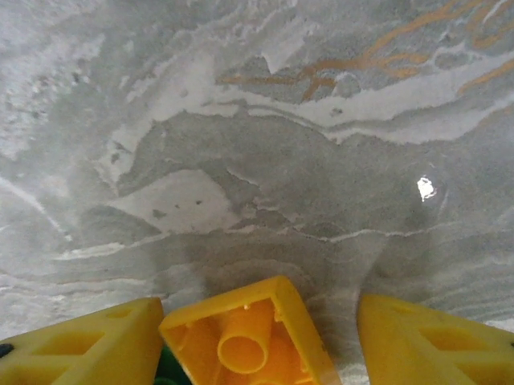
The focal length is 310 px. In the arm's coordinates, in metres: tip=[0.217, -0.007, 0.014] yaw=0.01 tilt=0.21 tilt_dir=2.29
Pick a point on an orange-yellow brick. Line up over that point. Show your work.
Orange-yellow brick: at (249, 337)
Where the gripper would land: (261, 311)
Gap right in the picture ~ -0.001 m
Gap up in the picture ~ 0.005 m (measured in the arm's xy plane; from this camera angle, the point appears below the landing spot)
Picture right, in the arm's axes = (cos(yaw), sin(yaw)) = (cos(0.01), sin(0.01)) = (1.000, 0.010)
Picture up, in the arm's axes = (-sin(yaw), cos(yaw)) = (-0.010, 1.000)
Move = gap right * picture right + gap up * picture up = -0.001 * (1.000, 0.010) + 0.005 * (-0.010, 1.000) = (-0.001, 0.005) m
Goal = tip + move = (0.217, -0.007) + (-0.001, 0.005) = (0.216, -0.002) m
Distance to move = sqrt((-0.001)**2 + 0.005**2) = 0.005 m
Lined up to begin with (within 0.02 m)? 0.005 < 0.02, so yes
